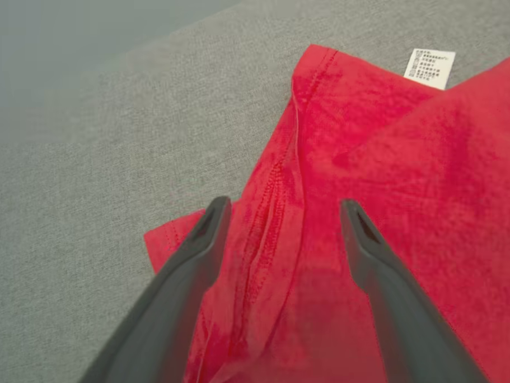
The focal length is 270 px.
**Question:** is the white care label at column 427, row 71 thinner than 0.4 inches across
Return JSON.
**Answer:** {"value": false}

**Question:** Find the depth of the red garment at column 485, row 168. Answer in inches. Return JSON.
**Answer:** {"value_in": 5.0}

